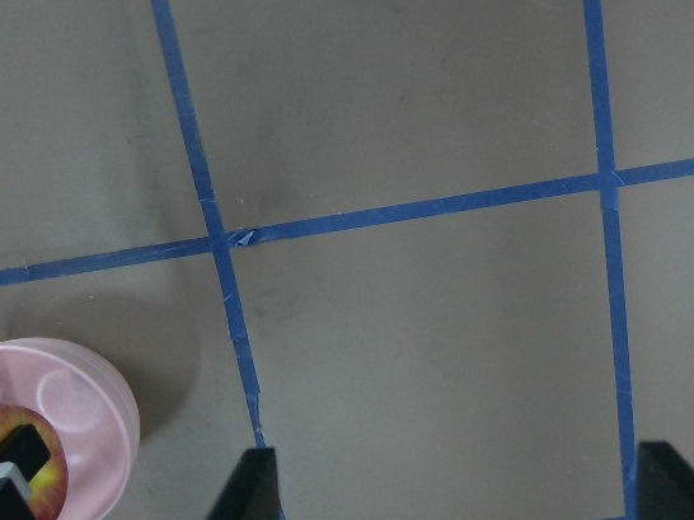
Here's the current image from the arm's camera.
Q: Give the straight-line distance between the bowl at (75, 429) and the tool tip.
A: Estimated at 31.8 centimetres.
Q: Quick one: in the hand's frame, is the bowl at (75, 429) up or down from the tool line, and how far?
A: It's 8.1 centimetres down.
